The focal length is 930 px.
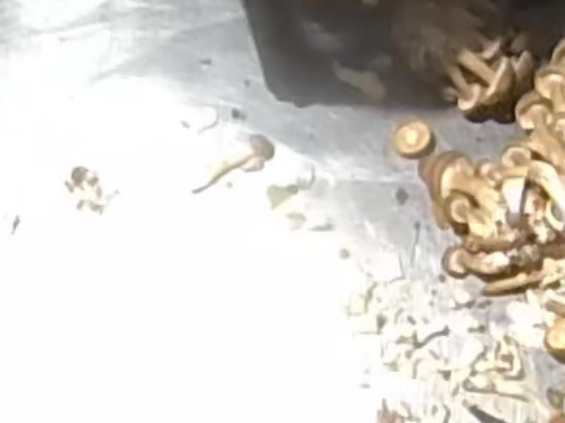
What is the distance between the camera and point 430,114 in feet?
2.21

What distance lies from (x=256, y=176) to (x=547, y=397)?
0.26 m

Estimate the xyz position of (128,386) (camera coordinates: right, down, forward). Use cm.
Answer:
(-10.1, 11.6, 63.8)

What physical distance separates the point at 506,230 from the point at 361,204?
115mm

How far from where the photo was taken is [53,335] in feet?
2.15

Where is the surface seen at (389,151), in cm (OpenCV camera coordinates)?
(7.8, -4.3, 67.3)

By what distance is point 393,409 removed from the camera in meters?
0.61

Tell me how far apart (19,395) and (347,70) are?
316 mm

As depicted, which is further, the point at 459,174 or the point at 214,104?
the point at 214,104

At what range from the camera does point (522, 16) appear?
0.69 m

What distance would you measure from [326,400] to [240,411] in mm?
57

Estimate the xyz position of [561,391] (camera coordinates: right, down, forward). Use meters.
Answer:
(0.187, 0.121, 0.608)

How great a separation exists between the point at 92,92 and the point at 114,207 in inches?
3.70

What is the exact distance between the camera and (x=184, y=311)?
0.65m

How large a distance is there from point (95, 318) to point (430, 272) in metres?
0.23

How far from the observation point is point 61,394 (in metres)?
0.64

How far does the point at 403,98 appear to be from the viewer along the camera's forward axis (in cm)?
68.0

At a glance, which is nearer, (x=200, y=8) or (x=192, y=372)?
(x=192, y=372)

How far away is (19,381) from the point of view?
64.8cm

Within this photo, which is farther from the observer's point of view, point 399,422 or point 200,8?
point 200,8

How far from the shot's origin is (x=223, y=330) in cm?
64.1
